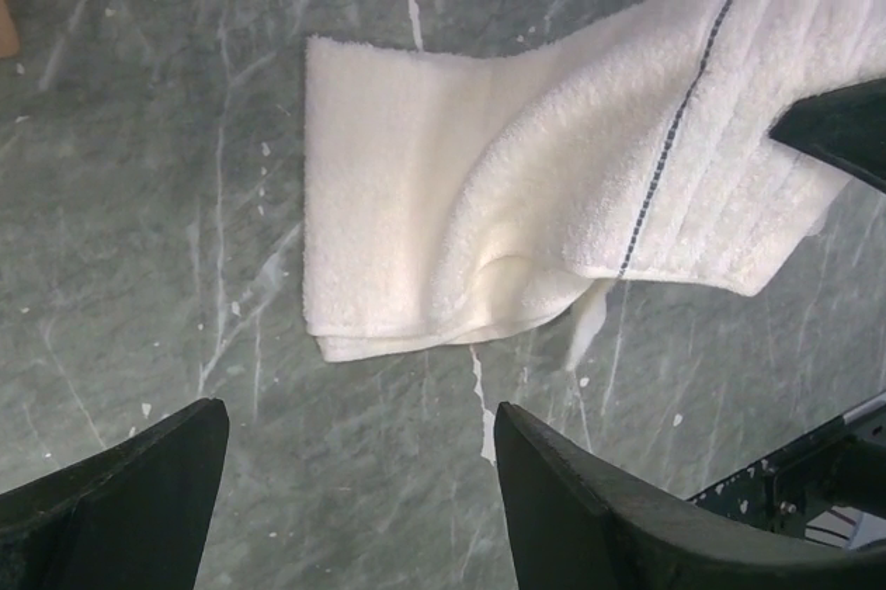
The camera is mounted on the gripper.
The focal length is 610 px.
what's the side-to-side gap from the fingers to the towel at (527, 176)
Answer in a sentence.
I'd say 69 millimeters to the right.
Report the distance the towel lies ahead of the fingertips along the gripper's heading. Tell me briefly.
148 millimeters.
